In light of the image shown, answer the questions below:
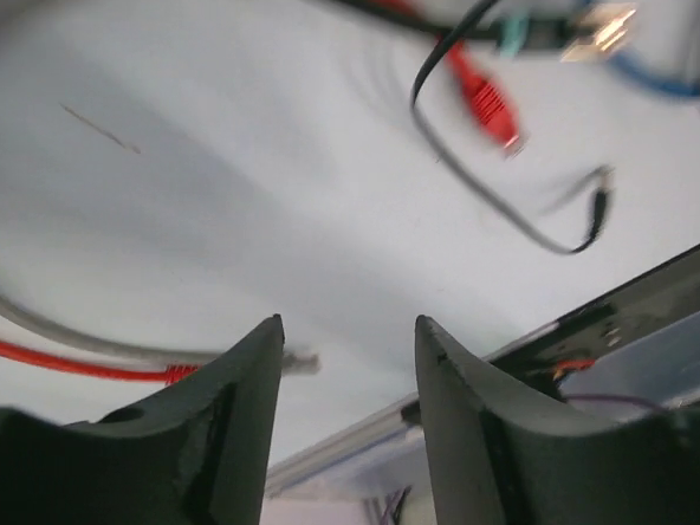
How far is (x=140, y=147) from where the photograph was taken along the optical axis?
153mm

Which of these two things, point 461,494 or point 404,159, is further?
point 404,159

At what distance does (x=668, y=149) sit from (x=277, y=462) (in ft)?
1.31

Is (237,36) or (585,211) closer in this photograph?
(237,36)

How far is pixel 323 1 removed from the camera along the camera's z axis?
0.13m

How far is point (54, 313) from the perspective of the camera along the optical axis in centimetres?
20.5

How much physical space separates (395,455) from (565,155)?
0.39 meters

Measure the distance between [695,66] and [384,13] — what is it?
14.1 cm

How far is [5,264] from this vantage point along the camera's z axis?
0.18 meters

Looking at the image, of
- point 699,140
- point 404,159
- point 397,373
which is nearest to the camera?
point 404,159

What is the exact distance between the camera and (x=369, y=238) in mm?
220

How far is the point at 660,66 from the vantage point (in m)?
0.18

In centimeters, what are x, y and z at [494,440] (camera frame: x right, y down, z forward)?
(2.0, 2.5, 6.5)

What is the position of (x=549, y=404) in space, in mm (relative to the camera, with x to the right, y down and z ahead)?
(34, 24, 78)

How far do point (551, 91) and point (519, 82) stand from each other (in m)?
0.02

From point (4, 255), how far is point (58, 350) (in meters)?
0.07

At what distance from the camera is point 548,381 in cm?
38.3

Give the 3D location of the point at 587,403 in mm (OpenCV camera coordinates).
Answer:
(259, 154, 502)

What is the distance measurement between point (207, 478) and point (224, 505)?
0.01m

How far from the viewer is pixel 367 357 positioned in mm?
315

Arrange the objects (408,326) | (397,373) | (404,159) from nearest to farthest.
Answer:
1. (404,159)
2. (408,326)
3. (397,373)

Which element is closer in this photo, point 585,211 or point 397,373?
point 585,211

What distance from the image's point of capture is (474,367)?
9.8cm
